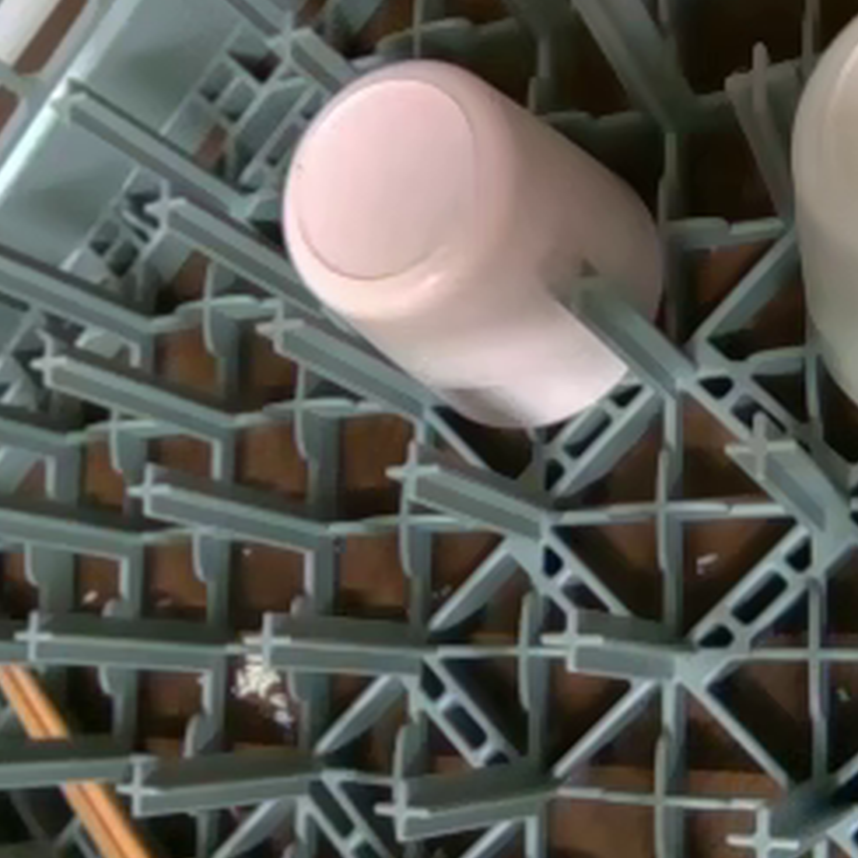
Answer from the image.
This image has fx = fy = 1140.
So how long's the white cup at 453,211? Roughly is fine.
4 inches
Does the white cup at 453,211 have a width larger than 4 inches?
No
How far off is the grey rack from whoever took this picture? Roughly is fine.
12 inches
I want to know how far the white cup at 453,211 is from the camera. Roughly is fine.
9 inches
